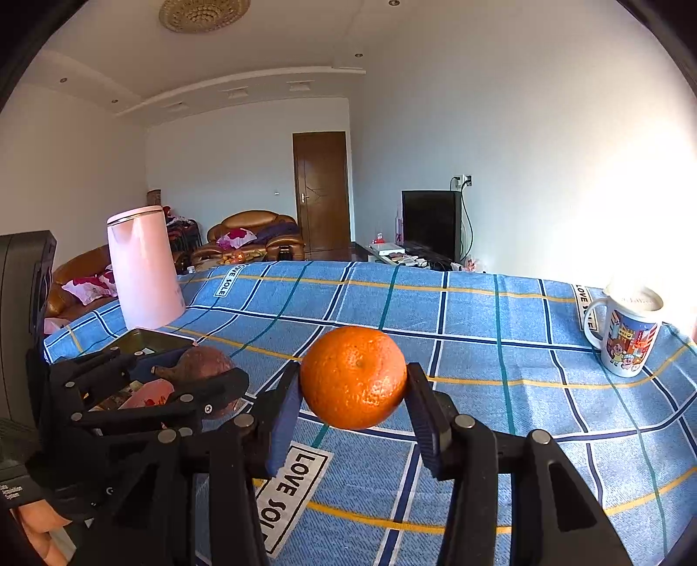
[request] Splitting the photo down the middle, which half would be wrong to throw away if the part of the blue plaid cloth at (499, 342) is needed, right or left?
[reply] right
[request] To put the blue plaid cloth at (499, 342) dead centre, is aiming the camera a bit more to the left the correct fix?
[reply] no
